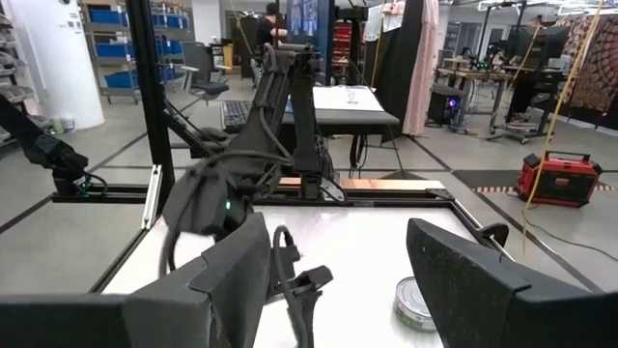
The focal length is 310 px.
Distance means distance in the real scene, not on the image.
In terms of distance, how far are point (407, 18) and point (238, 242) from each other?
3.83 m

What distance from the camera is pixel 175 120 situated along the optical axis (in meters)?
0.71

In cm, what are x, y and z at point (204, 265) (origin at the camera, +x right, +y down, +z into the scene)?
(-2.4, 2.0, 7.0)

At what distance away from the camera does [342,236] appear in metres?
0.69

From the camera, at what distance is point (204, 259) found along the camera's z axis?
73mm

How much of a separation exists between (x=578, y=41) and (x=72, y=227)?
5818 mm

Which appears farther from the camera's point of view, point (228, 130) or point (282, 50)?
point (228, 130)

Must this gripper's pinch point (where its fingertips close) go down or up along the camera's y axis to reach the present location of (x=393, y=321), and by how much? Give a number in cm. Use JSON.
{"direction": "down", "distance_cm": 20.9}

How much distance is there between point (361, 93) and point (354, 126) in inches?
13.01

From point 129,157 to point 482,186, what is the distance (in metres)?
3.51

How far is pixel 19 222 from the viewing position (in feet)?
6.77

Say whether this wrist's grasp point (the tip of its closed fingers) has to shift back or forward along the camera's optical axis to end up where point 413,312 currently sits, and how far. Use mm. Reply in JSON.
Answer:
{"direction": "forward", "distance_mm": 356}

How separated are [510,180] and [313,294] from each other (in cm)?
342.3

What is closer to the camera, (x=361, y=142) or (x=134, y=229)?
(x=134, y=229)

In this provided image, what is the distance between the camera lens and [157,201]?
0.72m

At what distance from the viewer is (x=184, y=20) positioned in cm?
468.1

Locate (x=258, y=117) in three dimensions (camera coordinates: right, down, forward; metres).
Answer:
(-0.076, -0.080, 0.433)

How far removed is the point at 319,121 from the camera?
43.00 inches

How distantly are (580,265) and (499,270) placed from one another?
2.59 meters

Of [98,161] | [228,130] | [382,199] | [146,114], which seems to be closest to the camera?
[146,114]

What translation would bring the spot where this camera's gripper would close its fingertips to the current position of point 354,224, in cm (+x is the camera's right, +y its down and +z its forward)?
(8.8, 9.7, 62.6)

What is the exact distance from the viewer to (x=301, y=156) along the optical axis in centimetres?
72.7

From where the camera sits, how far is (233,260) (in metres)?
0.07

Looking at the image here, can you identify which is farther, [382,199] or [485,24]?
[485,24]

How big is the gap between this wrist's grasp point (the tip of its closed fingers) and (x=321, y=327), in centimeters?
41.9

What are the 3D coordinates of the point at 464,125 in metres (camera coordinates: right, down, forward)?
(2.386, -0.790, 4.886)

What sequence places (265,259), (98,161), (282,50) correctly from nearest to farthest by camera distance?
(265,259), (282,50), (98,161)
